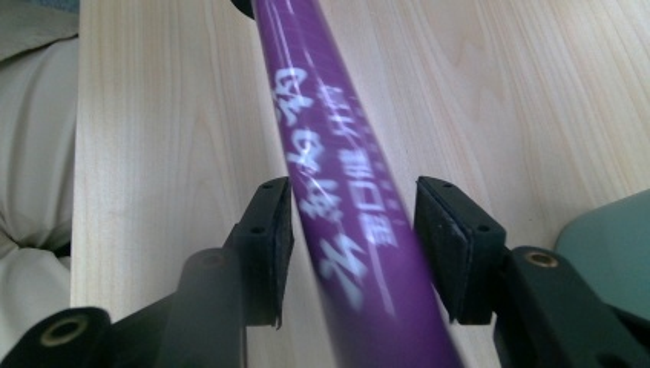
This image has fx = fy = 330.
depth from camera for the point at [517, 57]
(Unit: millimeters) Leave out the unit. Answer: 220
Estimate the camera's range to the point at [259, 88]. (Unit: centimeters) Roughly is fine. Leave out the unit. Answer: 21
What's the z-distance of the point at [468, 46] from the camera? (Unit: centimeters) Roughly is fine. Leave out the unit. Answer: 22
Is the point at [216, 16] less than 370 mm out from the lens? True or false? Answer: true
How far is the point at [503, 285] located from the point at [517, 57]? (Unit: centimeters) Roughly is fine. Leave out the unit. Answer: 20
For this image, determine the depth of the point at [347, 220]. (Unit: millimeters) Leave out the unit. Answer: 76
